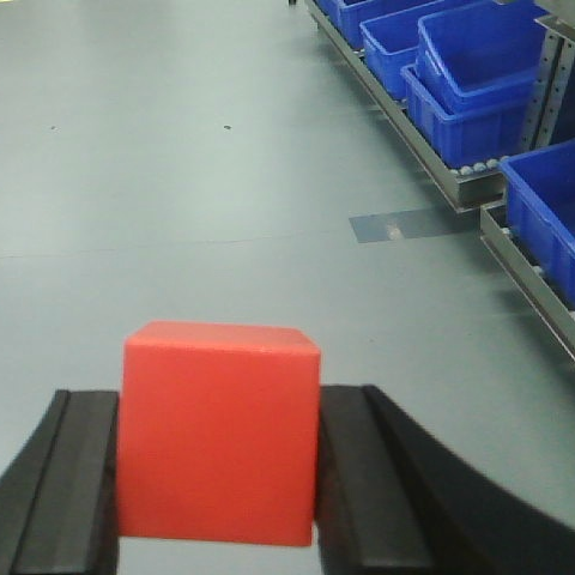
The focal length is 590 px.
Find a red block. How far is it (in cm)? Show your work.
Pixel: (218, 410)
Edges: (119, 427), (317, 438)
Span in pixels = √((317 − 119)² + (438 − 427)²) = 198 px
Physical span ≈ 3.5 cm
Depth = focal length × physical span ÷ span in pixels = 590 × 3.5 ÷ 198 = 10.4 cm
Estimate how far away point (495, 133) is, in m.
1.523
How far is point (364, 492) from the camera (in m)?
0.091
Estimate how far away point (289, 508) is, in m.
0.108
